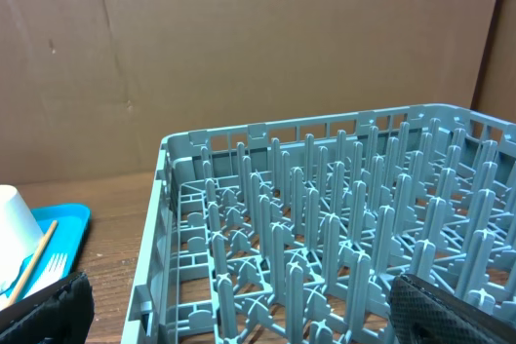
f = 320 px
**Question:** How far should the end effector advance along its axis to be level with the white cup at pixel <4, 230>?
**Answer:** 245 mm

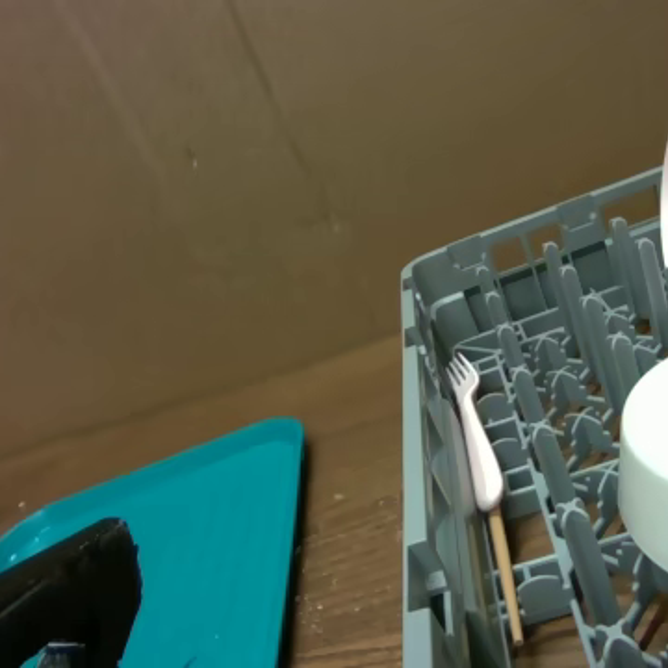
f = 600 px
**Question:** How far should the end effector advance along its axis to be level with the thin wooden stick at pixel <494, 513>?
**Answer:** 183 mm

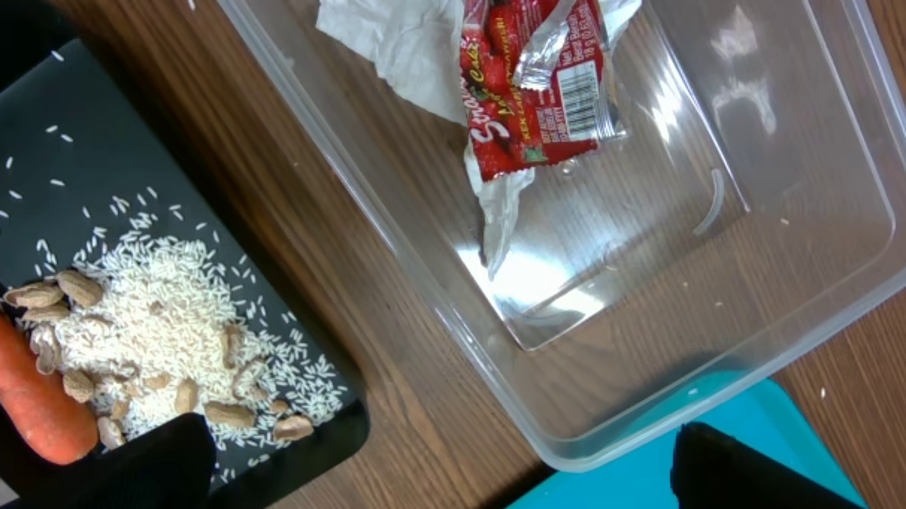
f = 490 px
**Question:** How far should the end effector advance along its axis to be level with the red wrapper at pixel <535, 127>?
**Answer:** 151 mm

